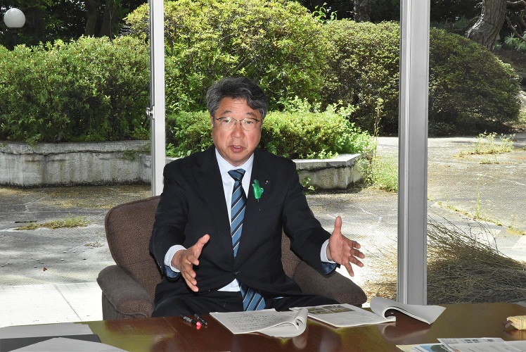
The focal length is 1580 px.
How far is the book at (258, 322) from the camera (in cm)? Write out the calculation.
Endpoints: (212, 317), (308, 312)
Actual size ≈ 28.8 cm
Size in the image = √((308 - 212)² + (317 - 312)²) = 96 px
Distance = focal length · actual size / size in the image = 1580 · 28.8 / 96 = 474.0 cm
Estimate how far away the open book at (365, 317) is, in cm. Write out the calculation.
Endpoints: (308, 314), (444, 309)
Actual size ≈ 42.4 cm
Size in the image = √((444 - 308)² + (314 - 309)²) = 136 px
Distance = focal length · actual size / size in the image = 1580 · 42.4 / 136 = 492.6 cm
